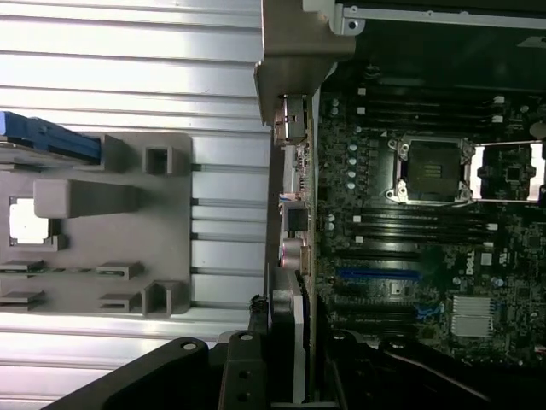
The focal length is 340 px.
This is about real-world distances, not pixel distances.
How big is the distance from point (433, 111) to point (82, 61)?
40.2cm

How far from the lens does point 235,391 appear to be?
7.6 cm

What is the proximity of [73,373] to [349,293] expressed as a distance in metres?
0.334

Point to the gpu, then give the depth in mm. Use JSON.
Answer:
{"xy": [299, 325], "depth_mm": 113}

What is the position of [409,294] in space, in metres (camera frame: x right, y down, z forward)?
(0.154, 0.095, 0.373)

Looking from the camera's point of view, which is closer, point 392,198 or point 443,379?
point 443,379

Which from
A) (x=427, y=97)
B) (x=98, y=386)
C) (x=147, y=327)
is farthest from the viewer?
(x=147, y=327)

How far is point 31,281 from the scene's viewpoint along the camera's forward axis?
382 millimetres

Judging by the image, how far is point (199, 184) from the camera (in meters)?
0.388

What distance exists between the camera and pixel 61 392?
0.391m

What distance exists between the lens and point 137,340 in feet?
1.278

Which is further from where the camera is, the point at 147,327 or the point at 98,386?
the point at 147,327

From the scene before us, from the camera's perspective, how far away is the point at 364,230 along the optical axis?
36.9 cm

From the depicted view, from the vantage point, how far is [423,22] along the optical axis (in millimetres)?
220

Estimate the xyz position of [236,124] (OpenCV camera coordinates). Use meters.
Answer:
(-0.041, -0.097, 0.385)

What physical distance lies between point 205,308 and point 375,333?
0.642ft

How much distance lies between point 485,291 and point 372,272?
0.429ft

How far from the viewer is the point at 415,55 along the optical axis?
0.285 meters
